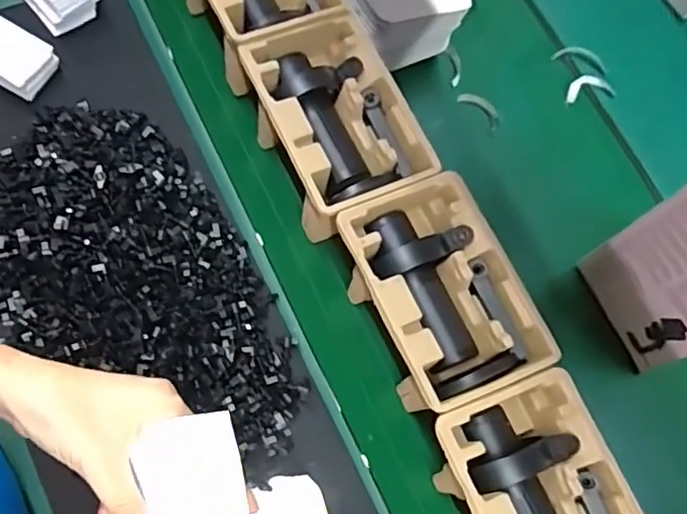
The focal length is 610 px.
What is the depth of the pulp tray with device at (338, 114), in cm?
69.8
